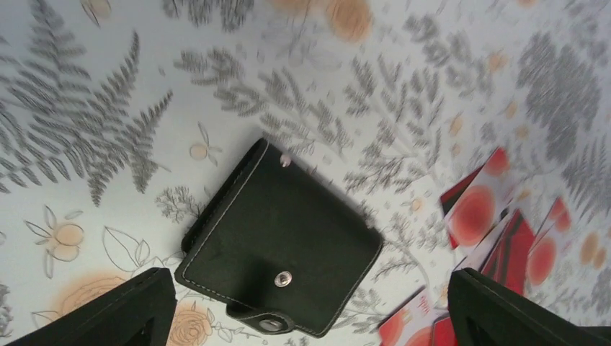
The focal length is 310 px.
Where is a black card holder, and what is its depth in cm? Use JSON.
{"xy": [281, 246], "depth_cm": 17.0}
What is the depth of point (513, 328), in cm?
6.5
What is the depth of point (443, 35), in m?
0.22
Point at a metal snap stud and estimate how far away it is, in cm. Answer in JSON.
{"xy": [283, 279], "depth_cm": 17.3}
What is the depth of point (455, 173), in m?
0.25
